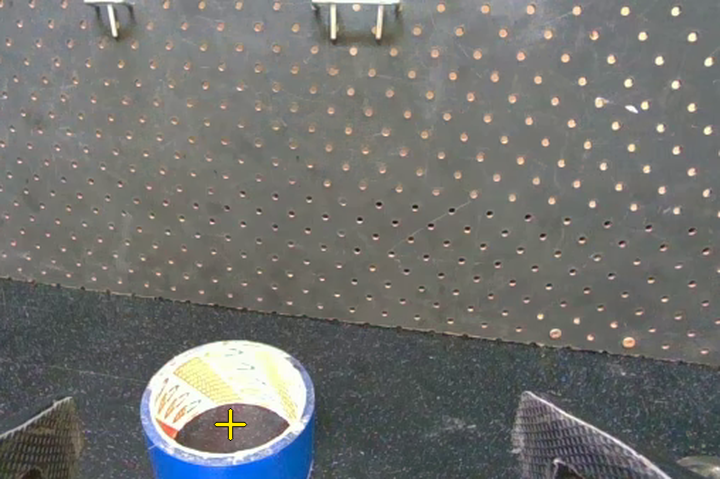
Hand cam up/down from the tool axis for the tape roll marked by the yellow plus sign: down
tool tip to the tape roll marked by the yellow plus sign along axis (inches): 5
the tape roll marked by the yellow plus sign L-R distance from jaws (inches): 2 to the left
